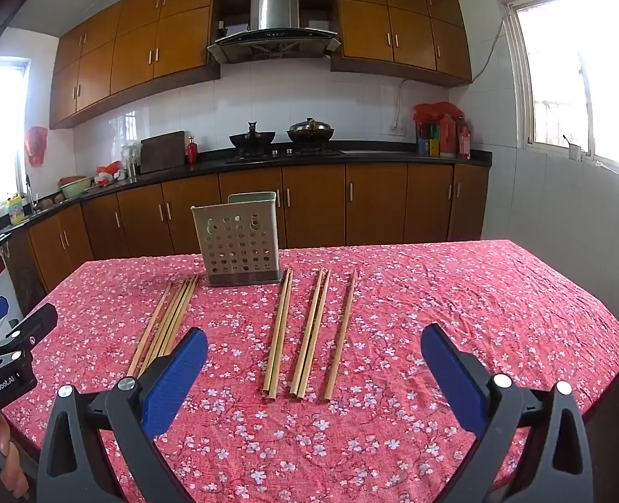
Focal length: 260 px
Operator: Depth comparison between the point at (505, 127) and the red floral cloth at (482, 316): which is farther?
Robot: the point at (505, 127)
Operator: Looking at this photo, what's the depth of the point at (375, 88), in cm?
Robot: 178 cm
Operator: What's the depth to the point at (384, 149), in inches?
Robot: 79 in
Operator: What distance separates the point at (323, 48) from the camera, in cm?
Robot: 144 cm
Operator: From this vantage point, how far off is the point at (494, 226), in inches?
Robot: 63 in
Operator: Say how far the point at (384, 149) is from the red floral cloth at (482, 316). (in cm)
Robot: 197 cm
